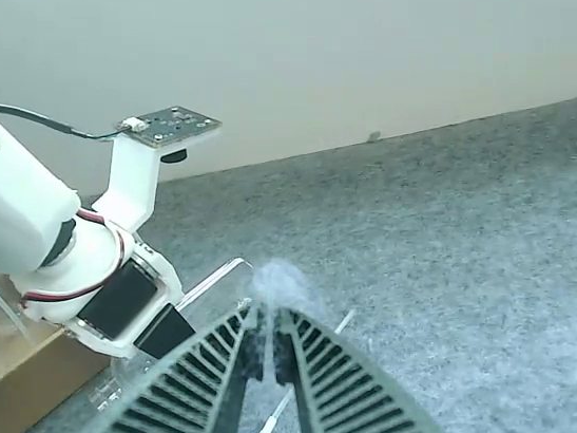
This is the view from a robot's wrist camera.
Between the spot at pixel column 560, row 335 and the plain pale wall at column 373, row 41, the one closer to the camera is the spot at pixel column 560, row 335.
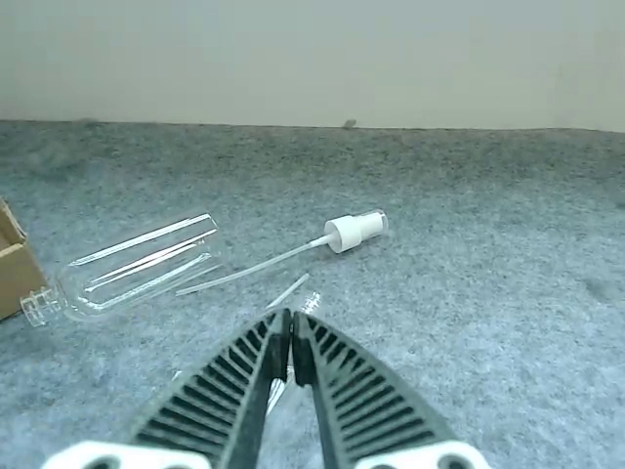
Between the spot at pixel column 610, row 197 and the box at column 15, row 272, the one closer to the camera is the box at column 15, row 272.
